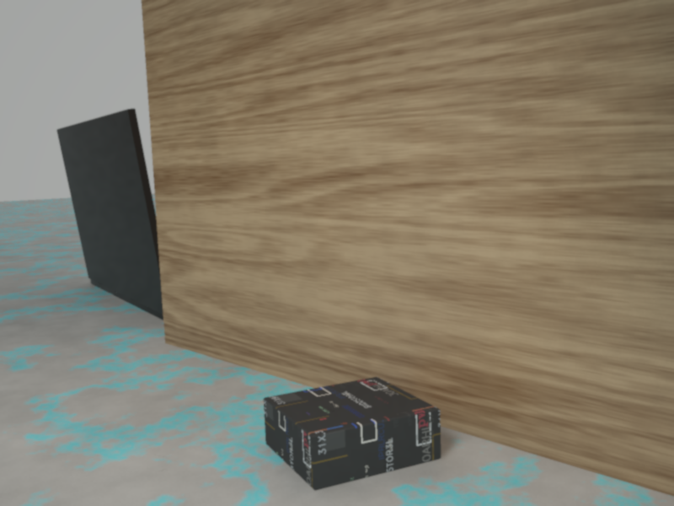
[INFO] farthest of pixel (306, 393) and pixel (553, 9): pixel (306, 393)
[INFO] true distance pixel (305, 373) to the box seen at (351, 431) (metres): 0.171
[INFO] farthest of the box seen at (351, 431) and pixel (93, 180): pixel (93, 180)
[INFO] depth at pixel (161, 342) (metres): 0.696
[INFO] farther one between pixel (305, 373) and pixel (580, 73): pixel (305, 373)
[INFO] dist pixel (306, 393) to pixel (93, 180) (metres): 0.588
